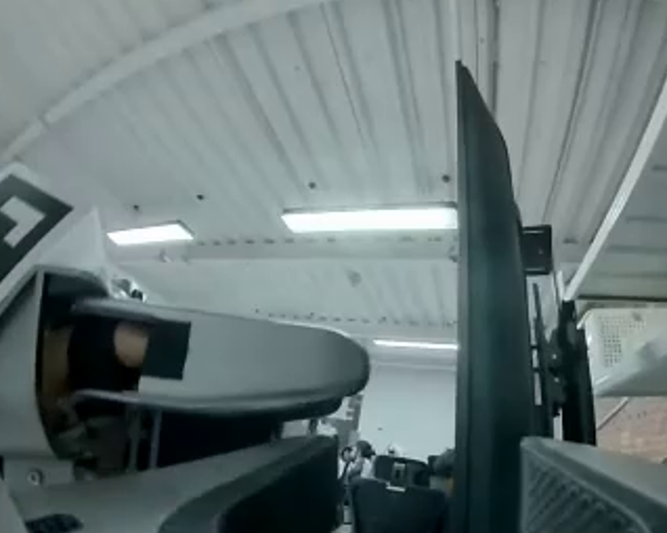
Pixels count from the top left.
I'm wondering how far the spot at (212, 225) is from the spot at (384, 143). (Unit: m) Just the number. 2.052
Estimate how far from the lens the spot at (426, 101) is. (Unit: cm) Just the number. 159.1
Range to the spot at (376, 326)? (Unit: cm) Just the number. 443.5
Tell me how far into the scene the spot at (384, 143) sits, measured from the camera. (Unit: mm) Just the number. 1921
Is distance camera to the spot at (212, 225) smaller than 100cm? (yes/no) no
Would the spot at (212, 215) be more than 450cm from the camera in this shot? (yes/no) no
